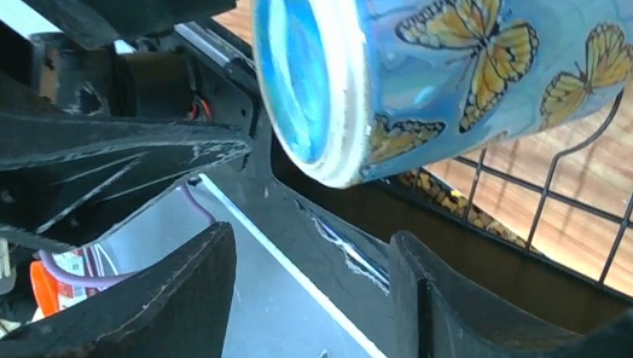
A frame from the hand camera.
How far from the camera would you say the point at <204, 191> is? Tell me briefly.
It's about 500 millimetres away.
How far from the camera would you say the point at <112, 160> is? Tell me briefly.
It's about 172 millimetres away.
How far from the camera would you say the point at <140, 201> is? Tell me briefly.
It's about 202 millimetres away.
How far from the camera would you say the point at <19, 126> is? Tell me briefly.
It's about 153 millimetres away.
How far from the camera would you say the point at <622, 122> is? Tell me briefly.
It's about 222 millimetres away.
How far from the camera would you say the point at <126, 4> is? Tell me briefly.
It's about 210 millimetres away.
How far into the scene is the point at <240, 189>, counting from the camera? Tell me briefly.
Close to 452 millimetres.
